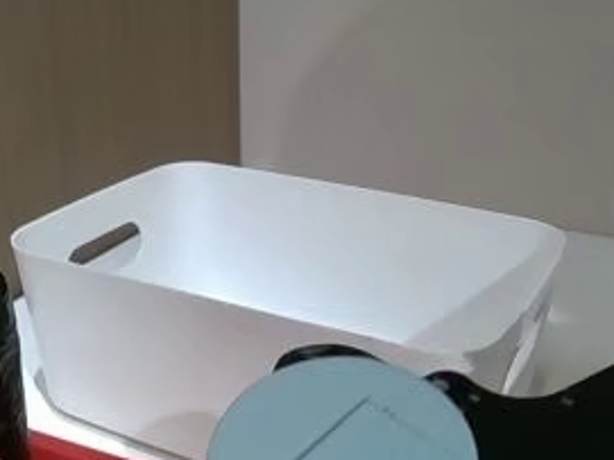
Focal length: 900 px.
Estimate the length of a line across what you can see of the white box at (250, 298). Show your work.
Actual size ≈ 32.4 cm
Edge pixels: (38, 346), (557, 229)
Size in pixels = sqrt((557 - 38)^2 + (346 - 229)^2) = 532 px
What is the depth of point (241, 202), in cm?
65.5
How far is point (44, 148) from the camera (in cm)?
70.7
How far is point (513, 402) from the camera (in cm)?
23.5
